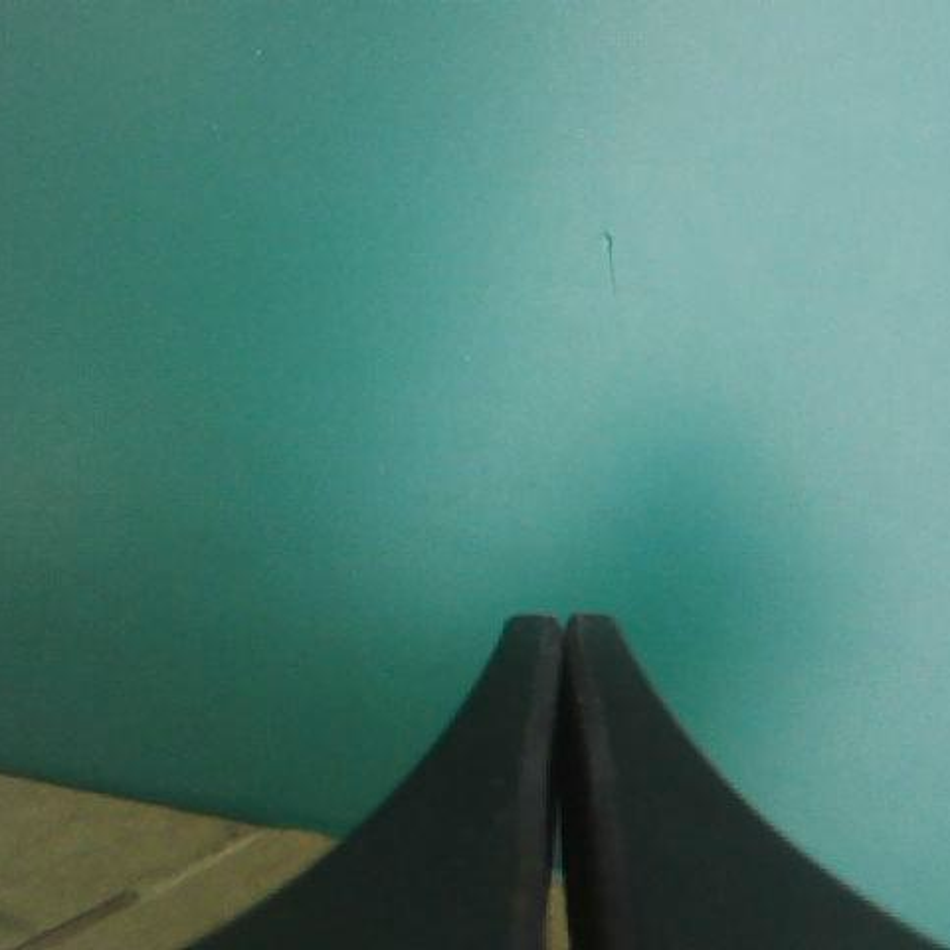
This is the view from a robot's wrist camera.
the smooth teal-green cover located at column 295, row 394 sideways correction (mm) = left 69
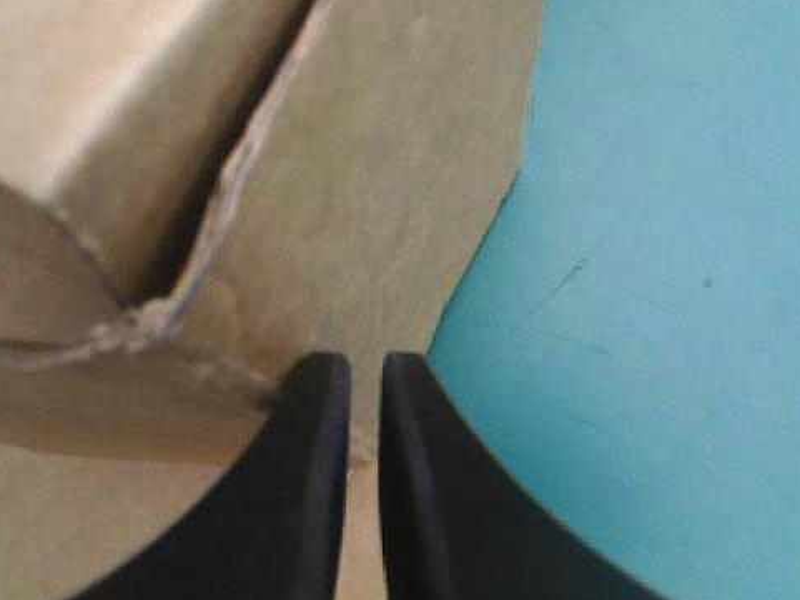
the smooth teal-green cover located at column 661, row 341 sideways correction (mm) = right 90
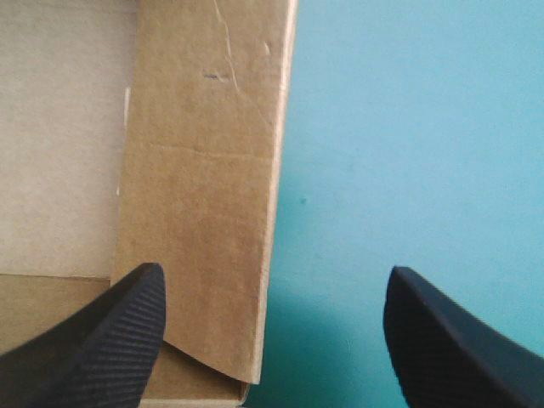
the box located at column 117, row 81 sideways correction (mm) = left 94
